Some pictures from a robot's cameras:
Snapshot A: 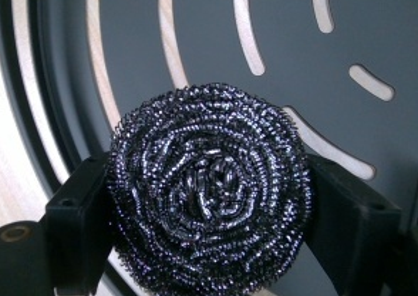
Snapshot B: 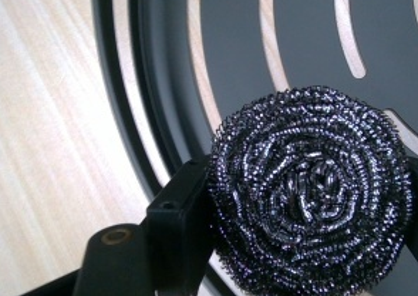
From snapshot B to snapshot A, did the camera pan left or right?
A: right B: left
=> A
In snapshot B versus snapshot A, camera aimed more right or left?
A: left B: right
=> A
